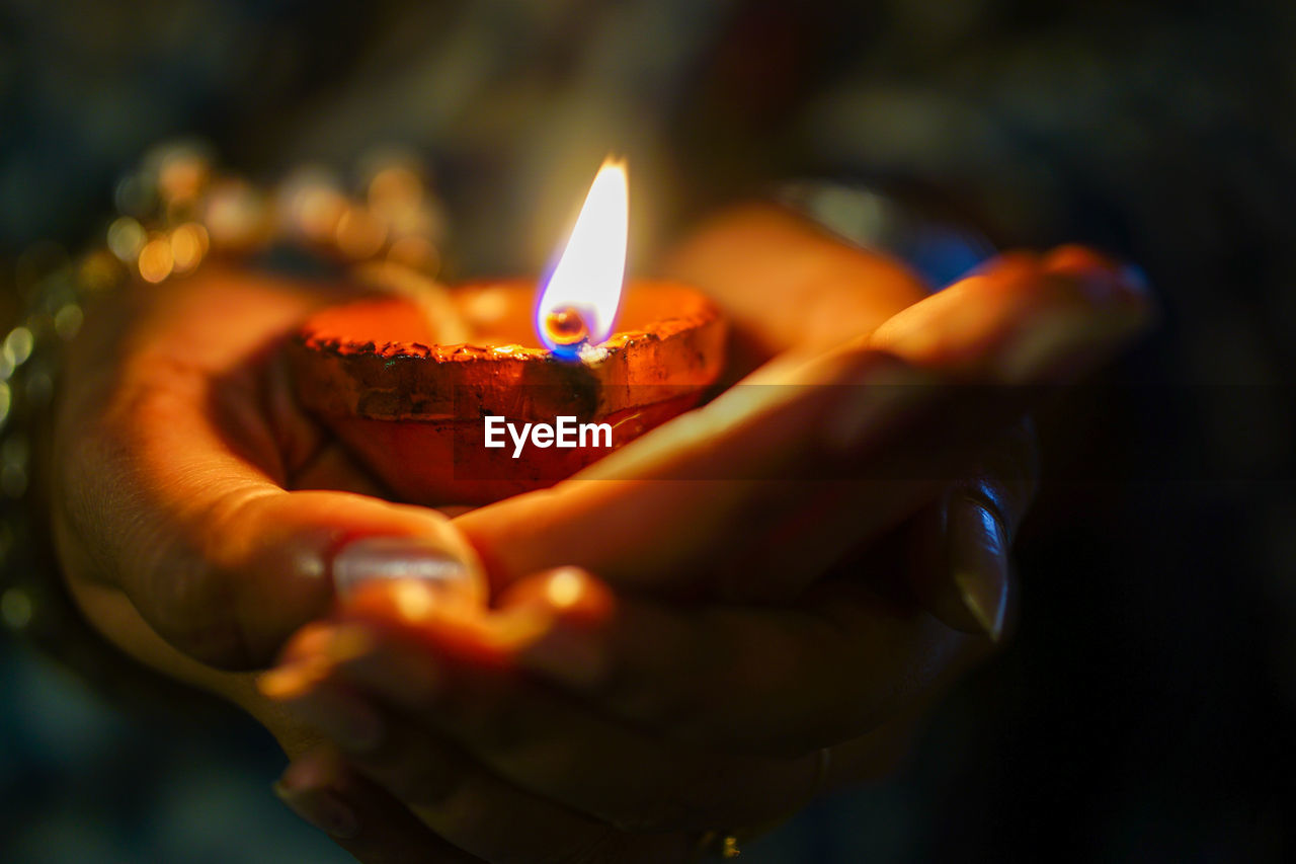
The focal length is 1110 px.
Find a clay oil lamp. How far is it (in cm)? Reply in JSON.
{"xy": [509, 368], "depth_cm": 15.8}
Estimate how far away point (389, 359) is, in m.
0.160
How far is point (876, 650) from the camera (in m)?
0.155
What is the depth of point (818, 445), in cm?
13.7
